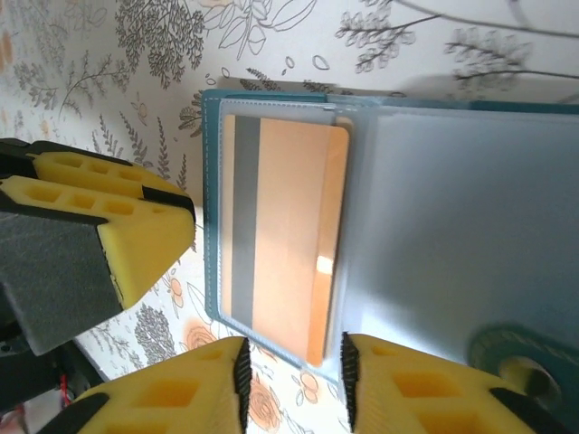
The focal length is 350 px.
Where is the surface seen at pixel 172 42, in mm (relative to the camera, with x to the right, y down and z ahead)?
(-56, -81, 163)

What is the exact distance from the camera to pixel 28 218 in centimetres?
10.2

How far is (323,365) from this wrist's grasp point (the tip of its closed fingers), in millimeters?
45

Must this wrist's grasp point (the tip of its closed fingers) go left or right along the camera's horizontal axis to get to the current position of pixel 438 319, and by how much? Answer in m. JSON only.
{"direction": "right", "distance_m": 0.037}

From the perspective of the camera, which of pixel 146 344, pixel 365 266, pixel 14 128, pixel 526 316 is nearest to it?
pixel 526 316

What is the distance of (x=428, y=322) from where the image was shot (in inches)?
3.74

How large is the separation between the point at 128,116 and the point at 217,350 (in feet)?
0.557

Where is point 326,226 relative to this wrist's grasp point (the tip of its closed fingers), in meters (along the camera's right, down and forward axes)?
(0.010, -0.032, 0.019)

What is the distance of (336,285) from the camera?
11.6 cm

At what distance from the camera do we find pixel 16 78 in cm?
33.2

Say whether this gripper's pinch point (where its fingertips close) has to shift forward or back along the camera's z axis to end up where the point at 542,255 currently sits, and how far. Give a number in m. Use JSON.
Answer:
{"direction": "back", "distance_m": 0.018}

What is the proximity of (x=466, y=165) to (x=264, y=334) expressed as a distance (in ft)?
0.328

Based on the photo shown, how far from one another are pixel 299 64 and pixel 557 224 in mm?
88

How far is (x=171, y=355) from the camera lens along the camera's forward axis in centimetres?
22.5

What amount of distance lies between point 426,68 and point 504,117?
2.7 centimetres

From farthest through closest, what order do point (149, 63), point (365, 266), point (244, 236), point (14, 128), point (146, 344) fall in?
point (14, 128) → point (146, 344) → point (149, 63) → point (244, 236) → point (365, 266)

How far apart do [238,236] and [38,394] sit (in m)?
0.379

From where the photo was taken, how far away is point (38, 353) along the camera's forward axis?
123 millimetres

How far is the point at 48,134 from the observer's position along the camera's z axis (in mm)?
301

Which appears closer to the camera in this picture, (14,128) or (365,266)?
(365,266)

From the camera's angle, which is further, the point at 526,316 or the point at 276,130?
the point at 276,130

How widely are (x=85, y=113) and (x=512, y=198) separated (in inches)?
10.29

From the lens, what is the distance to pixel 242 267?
0.143m

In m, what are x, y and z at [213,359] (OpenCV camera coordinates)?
(-0.017, 0.031, 0.076)

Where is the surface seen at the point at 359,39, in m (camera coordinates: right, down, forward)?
(0.020, -0.052, 0.103)

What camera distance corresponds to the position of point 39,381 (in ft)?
1.193
